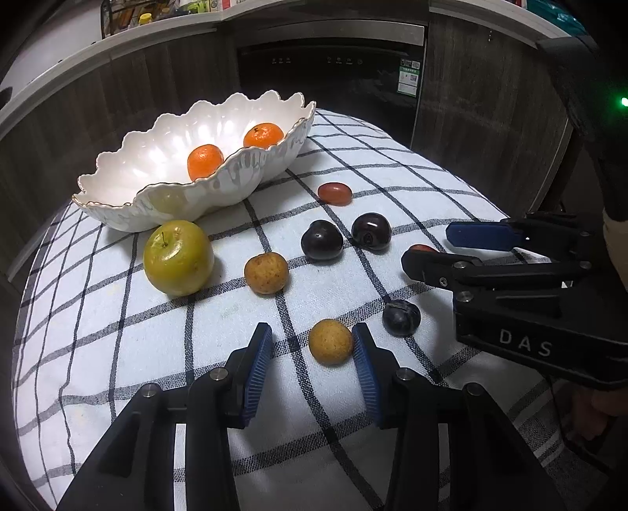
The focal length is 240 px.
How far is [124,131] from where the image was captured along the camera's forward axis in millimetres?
443

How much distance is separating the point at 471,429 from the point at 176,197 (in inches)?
7.32

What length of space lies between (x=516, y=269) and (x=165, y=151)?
39.9 cm

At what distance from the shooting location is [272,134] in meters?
0.227

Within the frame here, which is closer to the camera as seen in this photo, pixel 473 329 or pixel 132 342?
pixel 473 329

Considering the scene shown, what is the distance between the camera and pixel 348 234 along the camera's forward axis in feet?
0.586

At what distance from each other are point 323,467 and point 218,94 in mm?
923

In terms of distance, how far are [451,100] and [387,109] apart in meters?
0.156

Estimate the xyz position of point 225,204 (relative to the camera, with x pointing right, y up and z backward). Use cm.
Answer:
(-6.8, 5.0, -17.9)

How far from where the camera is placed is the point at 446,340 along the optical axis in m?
0.120

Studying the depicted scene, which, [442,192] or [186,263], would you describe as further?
[442,192]

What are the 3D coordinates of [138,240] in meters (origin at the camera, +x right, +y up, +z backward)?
(-0.164, 0.026, -0.186)

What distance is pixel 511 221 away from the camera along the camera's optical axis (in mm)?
111

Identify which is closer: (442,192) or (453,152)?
(442,192)

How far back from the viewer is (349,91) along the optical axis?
46.5cm

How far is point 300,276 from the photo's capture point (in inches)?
6.11

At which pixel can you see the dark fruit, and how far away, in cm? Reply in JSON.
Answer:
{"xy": [401, 317], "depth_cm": 12.0}

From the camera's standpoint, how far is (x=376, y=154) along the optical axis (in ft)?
0.859
